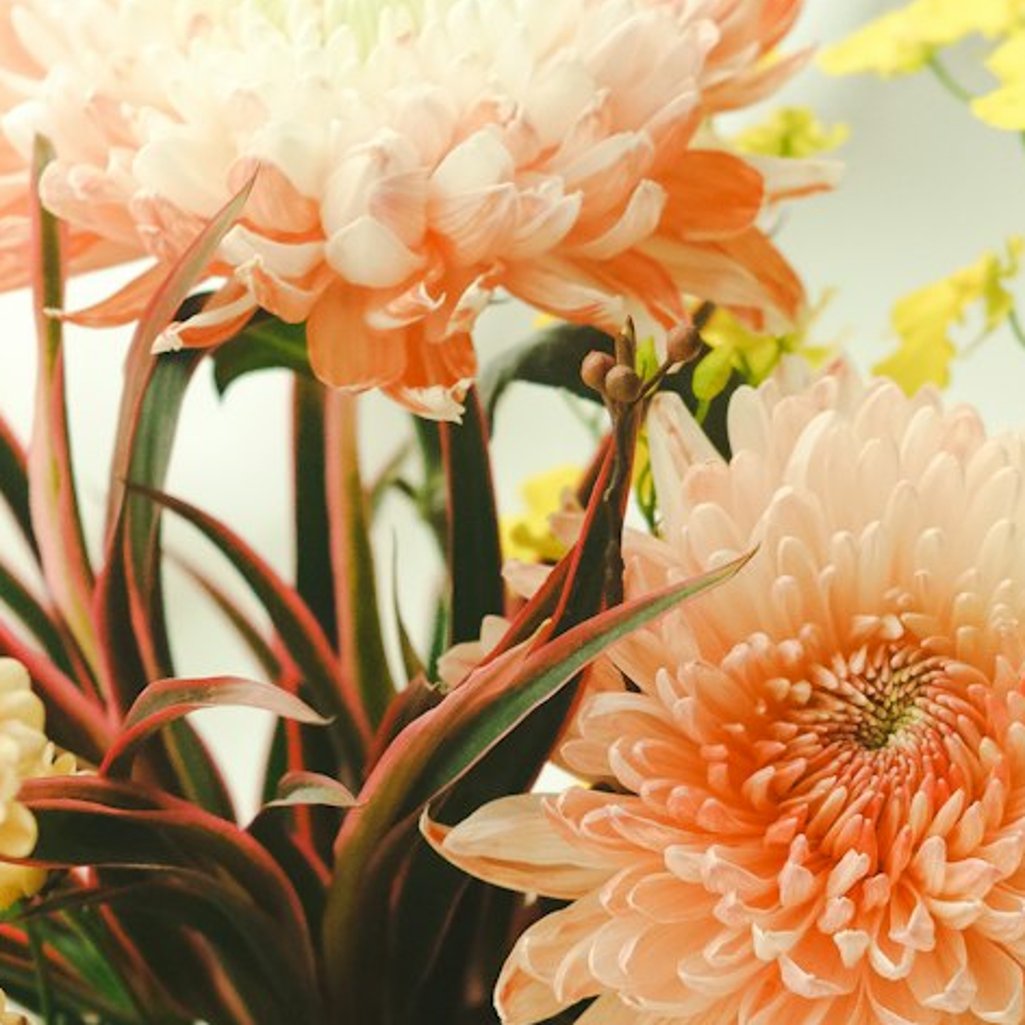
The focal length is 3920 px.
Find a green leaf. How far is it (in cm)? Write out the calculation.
Pixel: (454, 758)
Endpoints: (322, 950), (730, 559)
Span in the image = √((730 − 322)² + (950 − 559)²) = 565 px
True span ≈ 8.6 cm
Distance = focal length × true span ÷ span in the image = 3920 × 8.6 ÷ 565 = 59.7 cm
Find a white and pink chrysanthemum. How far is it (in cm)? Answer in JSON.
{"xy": [383, 77], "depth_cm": 59.6}
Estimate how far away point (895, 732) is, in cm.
58.1
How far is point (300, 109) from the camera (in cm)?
58.2
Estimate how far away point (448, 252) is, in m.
0.587
